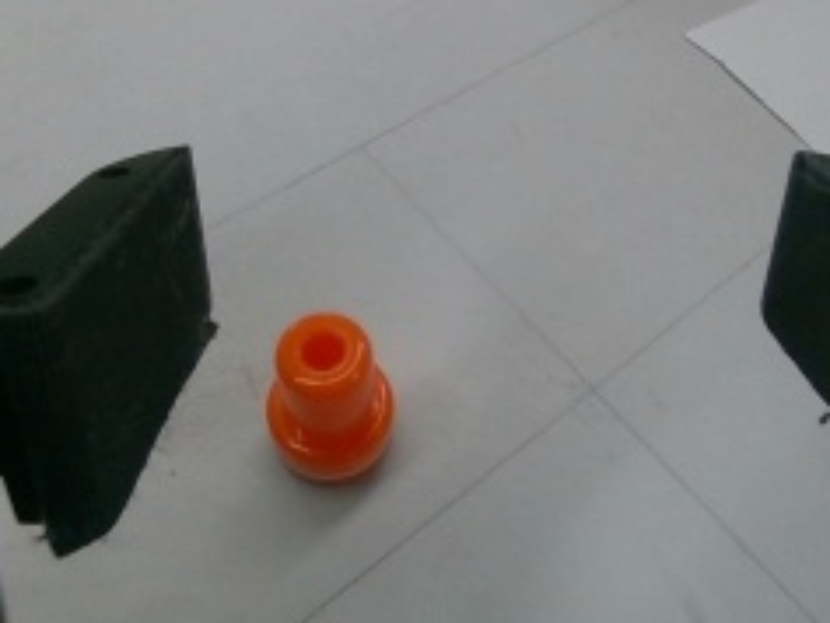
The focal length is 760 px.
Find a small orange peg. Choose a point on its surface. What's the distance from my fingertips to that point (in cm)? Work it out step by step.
Where the fingertips would meet: pixel (471, 233), depth ≈ 10.8 cm
Small orange peg: pixel (330, 400), depth ≈ 13.7 cm
Ahead = object depth - fingertip depth = 13.7 - 10.8 = 2.9 cm
Right of the fingertips ≈ -2.4 cm
Down from the fingertips ≈ 2.9 cm
Distance = sqrt(ahead^2 + right^2 + down^2) = sqrt(2.9^2 + (-2.4)^2 + 2.9^2) = 4.8 cm
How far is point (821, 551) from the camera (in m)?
0.16
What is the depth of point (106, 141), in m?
0.21
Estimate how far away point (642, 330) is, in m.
0.18
